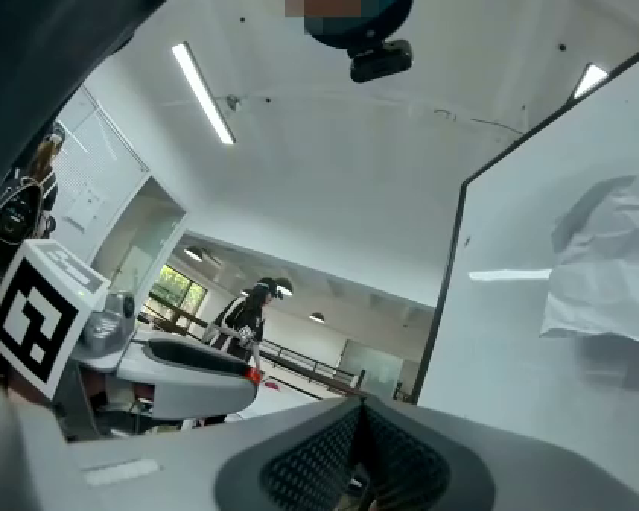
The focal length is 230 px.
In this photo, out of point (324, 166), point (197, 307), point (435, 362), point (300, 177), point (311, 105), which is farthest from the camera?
point (197, 307)

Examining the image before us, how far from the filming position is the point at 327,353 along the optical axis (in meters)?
4.973

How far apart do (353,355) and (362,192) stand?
11.542ft

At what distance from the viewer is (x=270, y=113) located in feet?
9.519

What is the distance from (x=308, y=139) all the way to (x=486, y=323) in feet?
10.641

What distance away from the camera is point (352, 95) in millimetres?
2280

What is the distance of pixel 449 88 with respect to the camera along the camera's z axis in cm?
172.5

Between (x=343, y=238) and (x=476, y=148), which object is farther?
(x=343, y=238)

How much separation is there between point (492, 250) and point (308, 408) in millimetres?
371

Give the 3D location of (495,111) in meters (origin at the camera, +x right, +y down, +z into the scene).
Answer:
(1.561, -1.428, 1.612)

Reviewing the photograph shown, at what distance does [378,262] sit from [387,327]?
2499 mm

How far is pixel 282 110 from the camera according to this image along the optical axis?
2.804 meters

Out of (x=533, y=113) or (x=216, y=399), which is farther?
(x=533, y=113)

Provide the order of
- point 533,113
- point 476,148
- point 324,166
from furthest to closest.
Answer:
point 324,166, point 476,148, point 533,113

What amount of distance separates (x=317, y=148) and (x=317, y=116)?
1.521ft

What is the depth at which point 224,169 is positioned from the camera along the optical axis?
3873 mm

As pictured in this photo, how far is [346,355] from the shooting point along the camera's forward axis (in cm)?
484.9

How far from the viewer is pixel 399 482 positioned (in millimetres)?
58

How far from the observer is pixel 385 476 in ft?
0.217

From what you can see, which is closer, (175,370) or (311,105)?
(175,370)

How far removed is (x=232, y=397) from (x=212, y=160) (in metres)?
4.331

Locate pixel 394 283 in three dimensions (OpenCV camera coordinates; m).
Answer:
(0.920, 0.339, 2.698)

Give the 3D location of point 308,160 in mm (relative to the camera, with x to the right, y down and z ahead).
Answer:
(-192, -1383, 3312)
